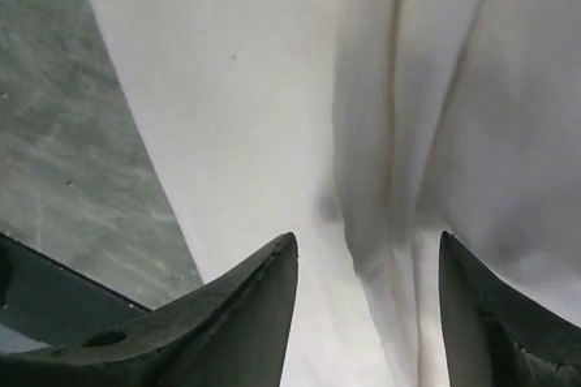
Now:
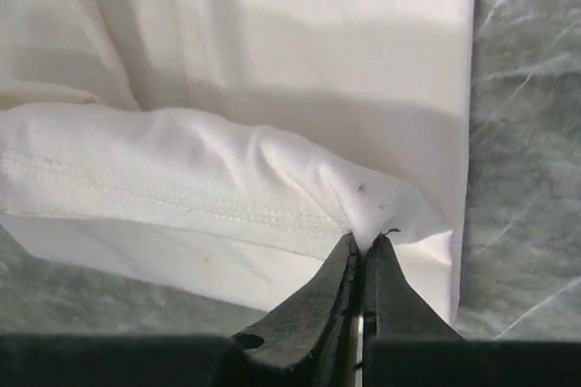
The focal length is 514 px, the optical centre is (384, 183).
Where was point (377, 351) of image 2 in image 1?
on the gripper
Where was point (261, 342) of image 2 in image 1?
on the gripper
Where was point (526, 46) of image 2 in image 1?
out of view
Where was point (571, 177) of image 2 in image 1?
out of view
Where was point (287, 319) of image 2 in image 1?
on the gripper
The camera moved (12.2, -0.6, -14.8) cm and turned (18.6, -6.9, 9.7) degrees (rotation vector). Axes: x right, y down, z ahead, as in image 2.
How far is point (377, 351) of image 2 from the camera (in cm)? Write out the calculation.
In image 1: it moves with the camera, so can't triangulate
Depth by eye ≈ 3.4 cm
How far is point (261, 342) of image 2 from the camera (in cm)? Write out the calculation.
In image 1: it moves with the camera, so can't triangulate
Depth by eye ≈ 7.4 cm
